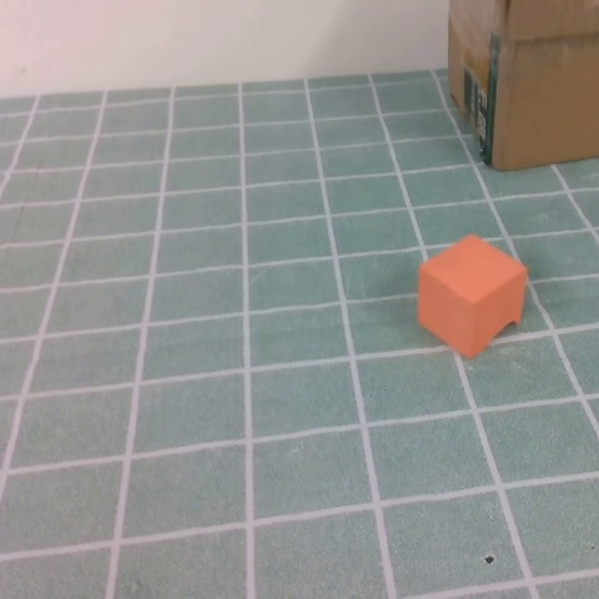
- what is distance of the orange block at (x=472, y=283) to the camera
Measure in m.
- ~0.334 m
- open gripper how much for the orange block at (x=472, y=283)? Measure in m.
- ~0.050 m
